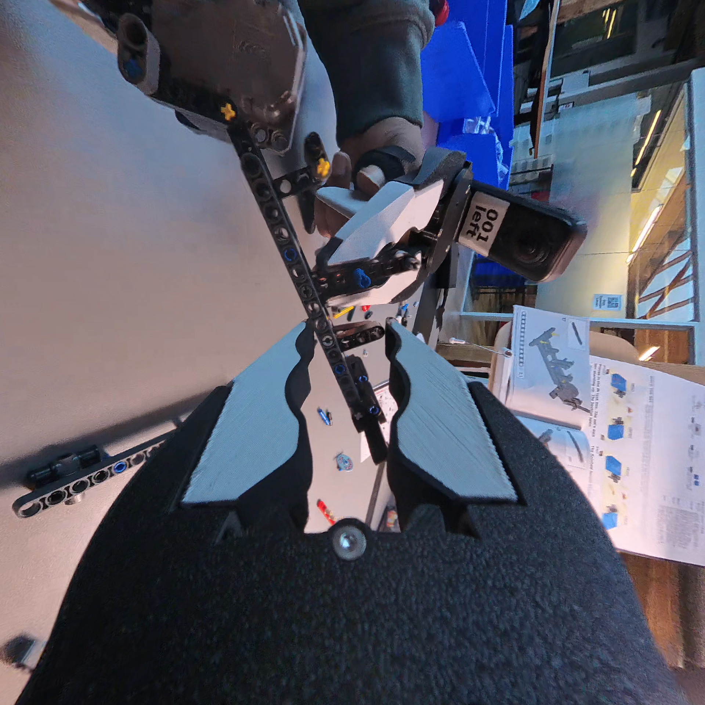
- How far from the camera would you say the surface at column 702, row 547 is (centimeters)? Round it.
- 45 centimeters
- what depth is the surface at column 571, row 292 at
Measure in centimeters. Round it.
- 396 centimeters
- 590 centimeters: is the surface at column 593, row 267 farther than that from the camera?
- No
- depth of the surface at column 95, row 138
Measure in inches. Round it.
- 6 inches
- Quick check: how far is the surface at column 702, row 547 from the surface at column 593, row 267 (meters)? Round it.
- 4.58 meters
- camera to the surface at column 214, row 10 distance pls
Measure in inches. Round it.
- 3 inches
